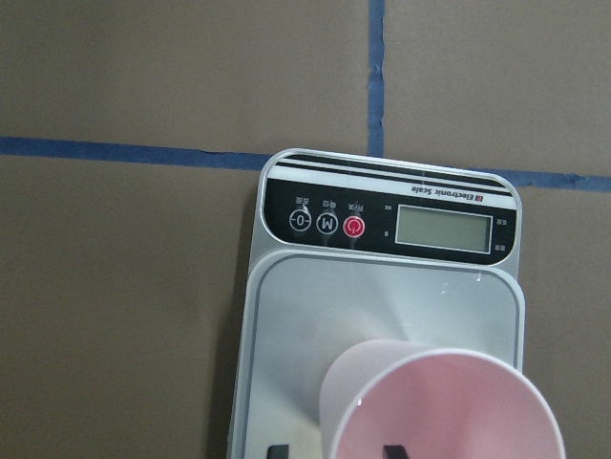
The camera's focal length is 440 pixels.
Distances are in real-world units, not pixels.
Operator: Measure the spot at pixel column 514, row 40 to the spot at pixel column 446, row 163, straight line.
Robot: 9.2 centimeters
Operator: Work out how far the spot at pixel column 215, row 53 is from the spot at pixel column 31, row 392.
Robot: 21.2 centimeters
Operator: Does the gap between the lens and the spot at pixel column 446, row 163 exceed 61 centimeters? True or false?
Robot: False
Operator: What distance separates the spot at pixel column 514, row 40 from the camera?
Robot: 27.9 centimeters
